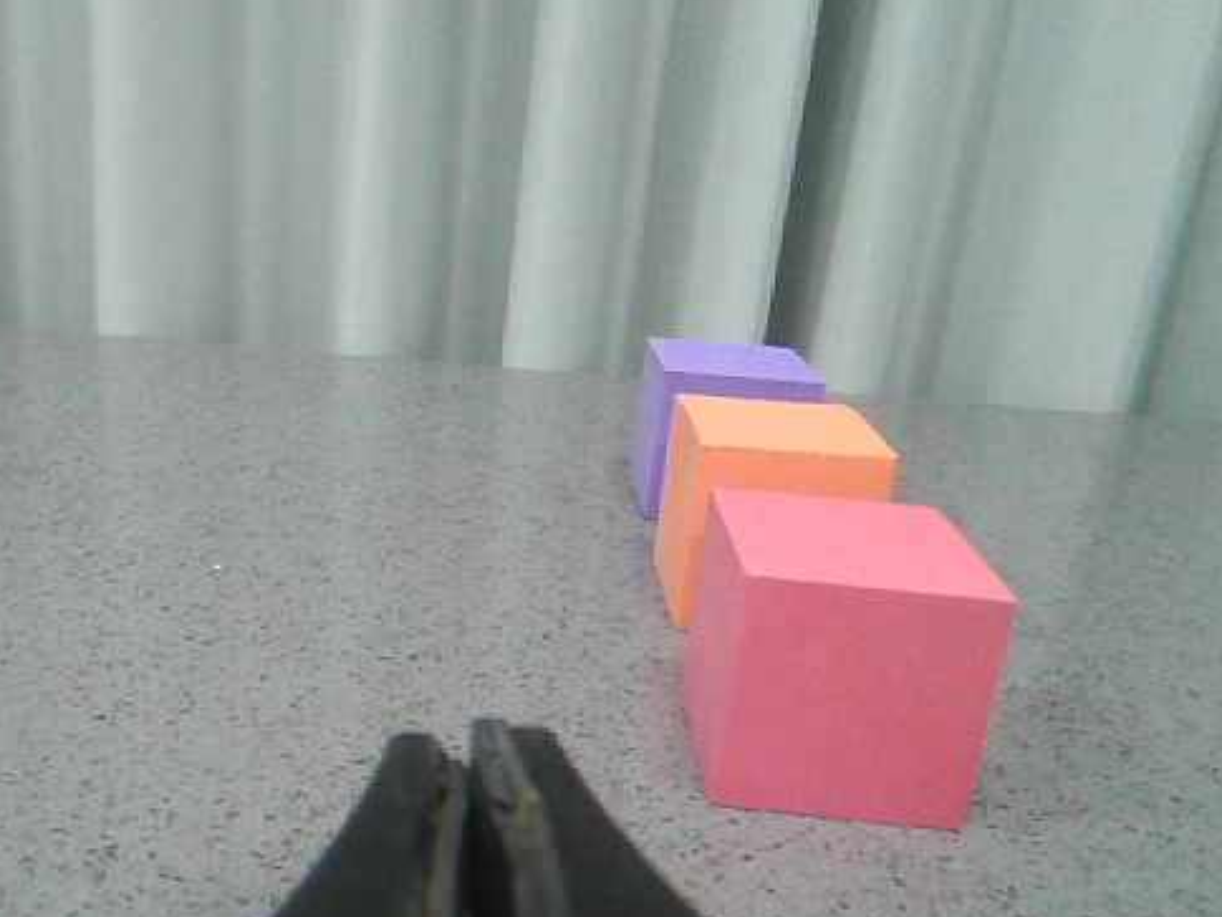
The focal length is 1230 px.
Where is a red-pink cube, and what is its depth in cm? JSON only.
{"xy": [847, 650], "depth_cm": 28.1}
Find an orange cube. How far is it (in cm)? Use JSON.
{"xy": [728, 440], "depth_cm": 37.5}
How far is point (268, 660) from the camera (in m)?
0.349
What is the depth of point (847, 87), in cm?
68.1
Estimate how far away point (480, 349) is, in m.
0.735
